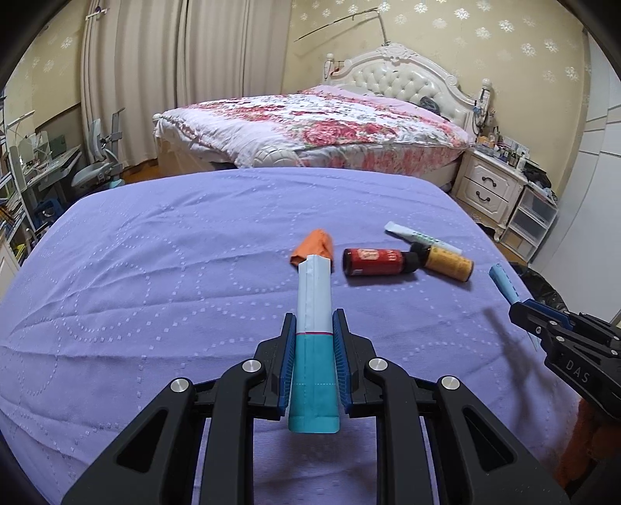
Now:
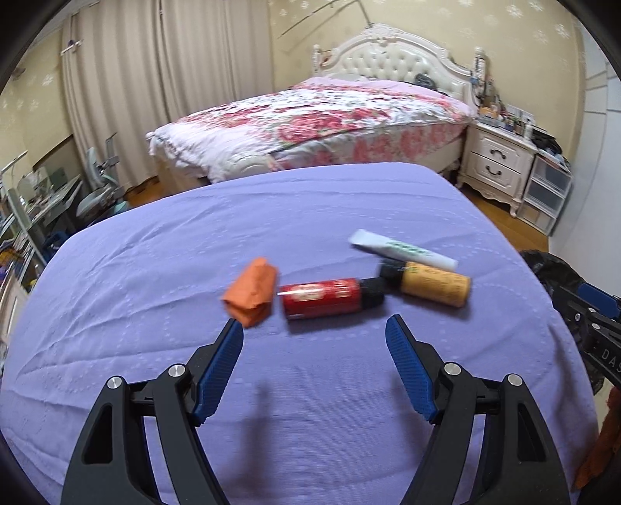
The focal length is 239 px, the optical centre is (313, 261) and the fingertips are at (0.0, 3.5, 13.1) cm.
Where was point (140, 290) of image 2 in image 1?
[193, 246]
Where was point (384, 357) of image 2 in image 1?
[420, 306]
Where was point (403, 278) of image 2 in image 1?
[429, 255]
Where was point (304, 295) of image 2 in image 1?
[366, 255]
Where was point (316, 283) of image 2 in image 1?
[371, 249]
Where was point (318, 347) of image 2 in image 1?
[374, 295]
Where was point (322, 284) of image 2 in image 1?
[376, 250]
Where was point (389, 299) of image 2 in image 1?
[417, 270]
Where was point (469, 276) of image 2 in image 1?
[472, 260]
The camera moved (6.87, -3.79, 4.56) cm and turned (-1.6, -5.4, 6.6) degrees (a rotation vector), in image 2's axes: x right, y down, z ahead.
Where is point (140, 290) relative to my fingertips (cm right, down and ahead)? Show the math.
Same point in image 1: (193, 246)
Lens distortion: too large to triangulate
Depth by eye ≈ 18.9 cm
Right of the camera ≈ -17.2 cm
Down from the camera ≈ 2.9 cm
Offset = (right, down, depth) − fingertips = (-17.2, 2.9, 18.9) − (0.0, 3.5, 13.1) = (-17.2, -0.6, 5.8) cm
Between the fingers? no
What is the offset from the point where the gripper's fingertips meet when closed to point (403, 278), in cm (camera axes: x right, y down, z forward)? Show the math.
Same point in image 1: (429, 255)
Lens distortion: too large to triangulate
Depth by eye ≈ 16.0 cm
Right of the camera ≈ 6.3 cm
Down from the camera ≈ 1.2 cm
Offset = (right, down, depth) − fingertips = (6.3, 1.2, 16.0) − (0.0, 3.5, 13.1) = (6.3, -2.3, 2.9) cm
Between the fingers? no
